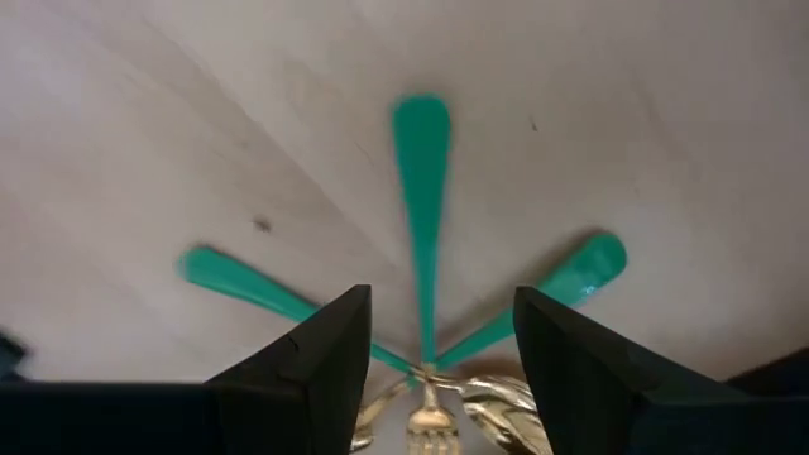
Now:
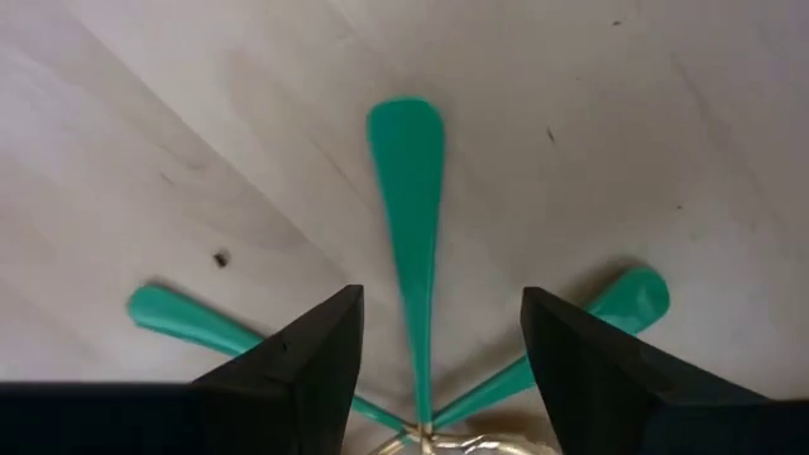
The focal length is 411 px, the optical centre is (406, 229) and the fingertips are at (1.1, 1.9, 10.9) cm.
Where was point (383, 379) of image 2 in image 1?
[396, 330]
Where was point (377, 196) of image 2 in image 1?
[395, 173]
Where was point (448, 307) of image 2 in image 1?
[450, 268]
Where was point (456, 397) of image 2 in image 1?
[455, 344]
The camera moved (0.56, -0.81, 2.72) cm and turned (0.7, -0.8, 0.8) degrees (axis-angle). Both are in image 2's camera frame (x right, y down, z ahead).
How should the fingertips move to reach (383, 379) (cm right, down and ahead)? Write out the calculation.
Match in image 1: (396, 330)
Lens distortion: small
Corrected for the turn = (396, 330) rotated by (-0.7, 0.8, -0.8) degrees = (403, 335)
Disparity in y = 335 − 379 = -44 px
Pixels from centre = 335 − 229 = 106 px
Depth = (focal length × move down − pixels from centre × move ahead) ÷ disparity = (411 × (-0.81) − 106 × 2.72) ÷ (-44) = (-332.91 − 288.32) ÷ (-44) = -621.23 ÷ (-44) = 14.1 cm
Right of the camera = (x − centre x) × depth ÷ focal length = (383 − 406) × 14.1 ÷ 411 = -0.8 cm
Down from the camera = (y − centre y) × depth ÷ focal length = (379 − 229) × 14.1 ÷ 411 = 5.1 cm
Offset = (right, down, depth) − fingertips = (-0.8, 5.1, 14.1) − (1.1, 1.9, 10.9) = (-1.9, 3.2, 3.2) cm
Between the fingers? no
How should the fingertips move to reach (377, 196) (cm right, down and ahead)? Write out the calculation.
Match in image 1: (395, 173)
Lens distortion: small
Corrected for the turn = (395, 173) rotated by (-0.7, 0.8, -0.8) degrees = (400, 178)
Disparity in x = 400 − 377 = 23 px
Pixels from centre = 400 − 406 = -6 px
Depth = (focal length × move right − pixels from centre × move ahead) ÷ disparity = (411 × 0.56 − (-6) × 2.72) ÷ 23 = (230.16 − (-16.32)) ÷ 23 = 246.48 ÷ 23 = 10.7 cm
Right of the camera = (x − centre x) × depth ÷ focal length = (377 − 406) × 10.7 ÷ 411 = -0.8 cm
Down from the camera = (y − centre y) × depth ÷ focal length = (196 − 229) × 10.7 ÷ 411 = -0.9 cm
Offset = (right, down, depth) − fingertips = (-0.8, -0.9, 10.7) − (1.1, 1.9, 10.9) = (-1.9, -2.8, -0.2) cm
Between the fingers? no
